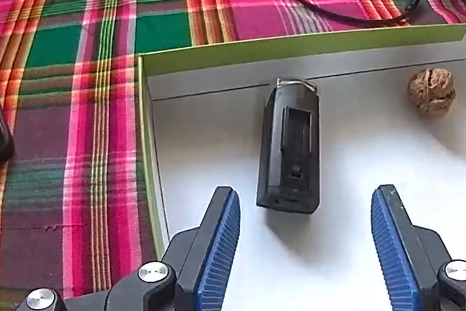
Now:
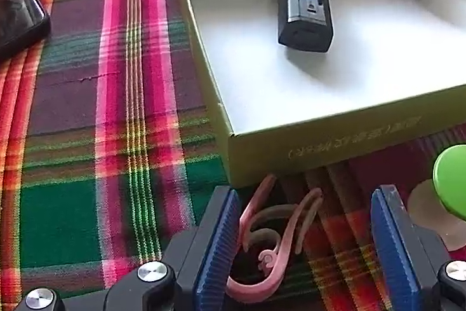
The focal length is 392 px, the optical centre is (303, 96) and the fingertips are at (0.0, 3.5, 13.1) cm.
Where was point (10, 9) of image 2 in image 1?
out of view
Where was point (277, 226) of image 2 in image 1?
out of view
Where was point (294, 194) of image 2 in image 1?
out of view
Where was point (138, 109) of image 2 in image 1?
[105, 276]
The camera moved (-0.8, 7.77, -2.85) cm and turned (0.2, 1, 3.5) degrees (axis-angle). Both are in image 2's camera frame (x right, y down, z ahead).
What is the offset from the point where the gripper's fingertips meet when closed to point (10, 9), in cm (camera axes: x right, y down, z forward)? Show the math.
In image 1: out of view, so can't triangulate
Depth by eye ≈ 18.6 cm
Right of the camera ≈ -17.9 cm
Down from the camera ≈ -5.3 cm
Offset = (right, down, depth) − fingertips = (-17.9, -5.3, 18.6) − (0.0, 3.5, 13.1) = (-17.9, -8.8, 5.5) cm
Between the fingers? no
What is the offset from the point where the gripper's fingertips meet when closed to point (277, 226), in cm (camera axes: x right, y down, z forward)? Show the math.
In image 1: out of view, so can't triangulate
Depth by eye ≈ 13.5 cm
Right of the camera = (x − centre x) × depth / focal length = (277 − 303) × 13.5 / 392 = -0.9 cm
Down from the camera = (y − centre y) × depth / focal length = (226 − 96) × 13.5 / 392 = 4.5 cm
Offset = (right, down, depth) − fingertips = (-0.9, 4.5, 13.5) − (0.0, 3.5, 13.1) = (-0.9, 1.0, 0.4) cm
Between the fingers? maybe
